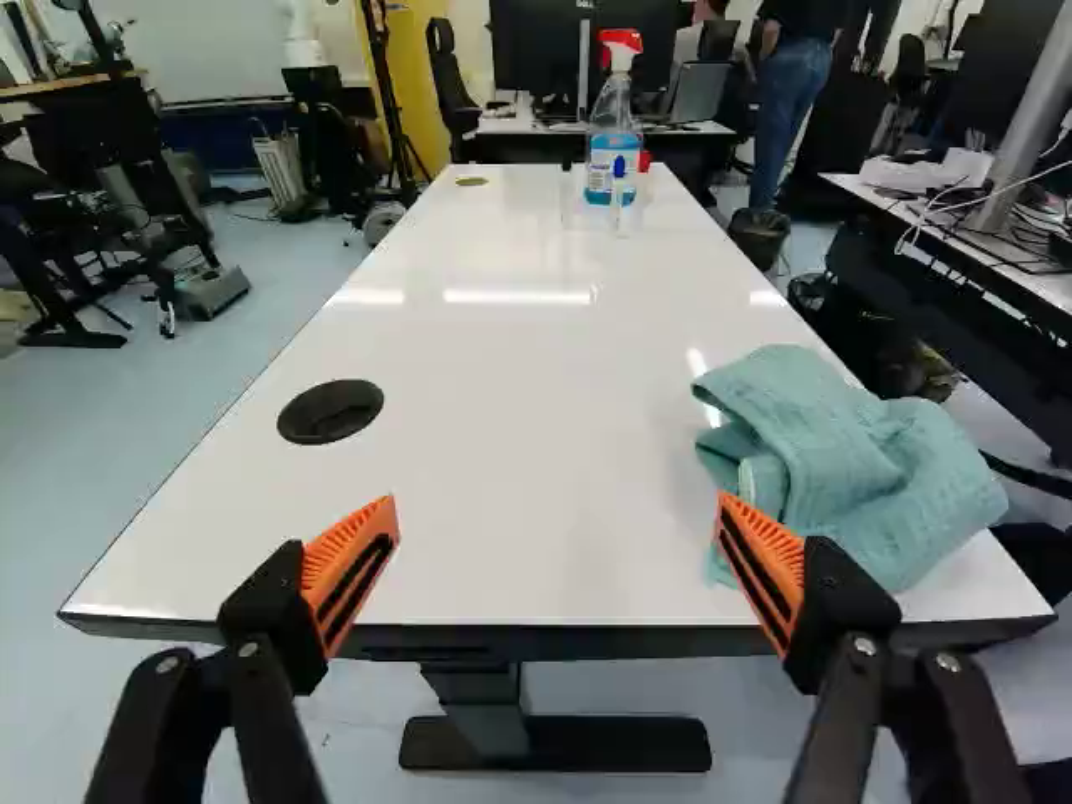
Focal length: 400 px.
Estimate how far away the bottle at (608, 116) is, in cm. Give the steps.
True size ~ 6.9 cm
Endpoints: (590, 115), (631, 118)
Apparent size = sqrt((631 - 590)**2 + (118 - 115)**2) = 41 px
Distance from the camera = focal length * true size / apparent size = 400 * 6.9 / 41 = 67.3 cm
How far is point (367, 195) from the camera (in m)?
2.86
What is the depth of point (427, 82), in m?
3.28
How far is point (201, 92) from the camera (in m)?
3.95
